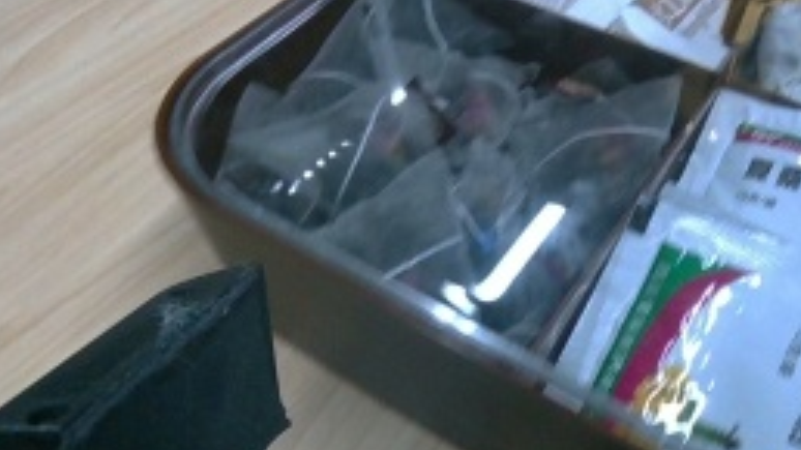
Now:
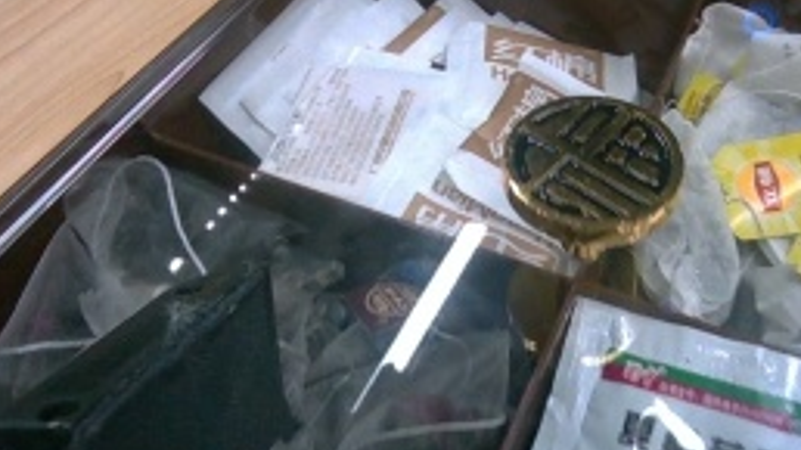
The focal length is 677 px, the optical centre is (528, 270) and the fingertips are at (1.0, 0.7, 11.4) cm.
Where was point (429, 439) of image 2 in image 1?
[616, 138]
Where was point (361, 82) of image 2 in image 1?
out of view
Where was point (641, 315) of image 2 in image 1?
[767, 102]
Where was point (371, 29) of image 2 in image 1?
out of view
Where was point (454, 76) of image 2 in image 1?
out of view
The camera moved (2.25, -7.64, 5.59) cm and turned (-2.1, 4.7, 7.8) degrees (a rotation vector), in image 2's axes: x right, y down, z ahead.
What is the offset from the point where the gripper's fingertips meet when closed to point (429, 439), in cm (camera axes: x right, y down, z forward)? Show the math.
In image 1: (616, 138)
Lens distortion: small
Corrected for the turn = (616, 138) rotated by (2.1, -4.7, -7.8) degrees = (540, 106)
Parallax in y = 106 − 439 = -333 px
Pixels from centre = 106 − 270 = -164 px
Depth = (focal length × move down − pixels from centre × move ahead) ÷ parallax = (677 × (-7.64) − (-164) × 5.59) ÷ (-333) = (-5172.28 − (-916.76)) ÷ (-333) = -4255.52 ÷ (-333) = 12.8 cm
Right of the camera = (x − centre x) × depth ÷ focal length = (429 − 528) × 12.8 ÷ 677 = -1.9 cm
Down from the camera = (y − centre y) × depth ÷ focal length = (439 − 270) × 12.8 ÷ 677 = 3.2 cm
Offset = (right, down, depth) − fingertips = (-1.9, 3.2, 12.8) − (1.0, 0.7, 11.4) = (-2.9, 2.5, 1.4) cm
Is that point where the fingertips would close? no
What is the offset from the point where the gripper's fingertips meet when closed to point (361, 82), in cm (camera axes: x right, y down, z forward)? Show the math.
In image 1: out of view, so can't triangulate
Depth ≈ 21.5 cm
Right of the camera = (x − centre x) × depth ÷ focal length = (361 − 528) × 21.5 ÷ 677 = -5.3 cm
Down from the camera = (y − centre y) × depth ÷ focal length = (82 − 270) × 21.5 ÷ 677 = -6.0 cm
Offset = (right, down, depth) − fingertips = (-5.3, -6.0, 21.5) − (1.0, 0.7, 11.4) = (-6.3, -6.7, 10.1) cm
Is that point where the fingertips would close? no
